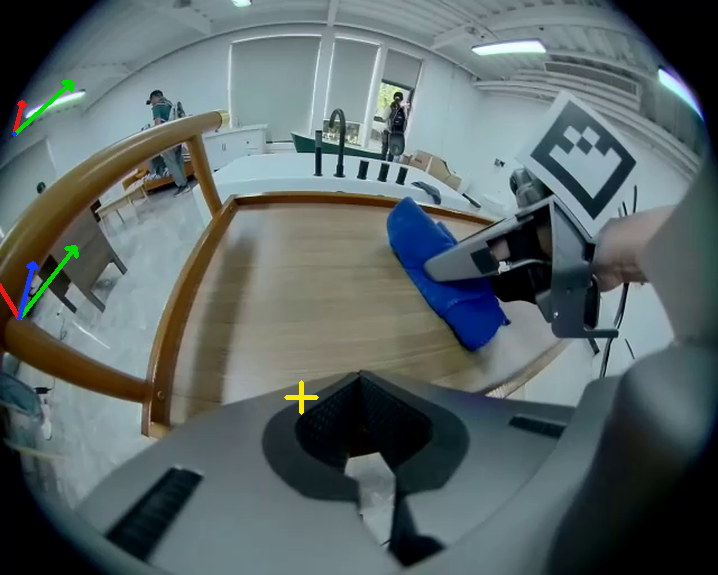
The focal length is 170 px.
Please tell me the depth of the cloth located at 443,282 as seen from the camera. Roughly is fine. 6 in
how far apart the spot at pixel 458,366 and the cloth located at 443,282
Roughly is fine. 3 in
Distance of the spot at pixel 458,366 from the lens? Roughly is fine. 5 in
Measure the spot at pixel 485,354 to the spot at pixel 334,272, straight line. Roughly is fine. 7 in
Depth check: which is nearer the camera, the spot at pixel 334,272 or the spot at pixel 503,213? the spot at pixel 334,272
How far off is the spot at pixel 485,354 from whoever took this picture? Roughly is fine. 5 in
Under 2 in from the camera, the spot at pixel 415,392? no
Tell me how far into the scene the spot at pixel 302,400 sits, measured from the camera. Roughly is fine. 3 in
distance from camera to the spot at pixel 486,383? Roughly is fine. 5 in
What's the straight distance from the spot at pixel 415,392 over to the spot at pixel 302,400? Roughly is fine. 2 in
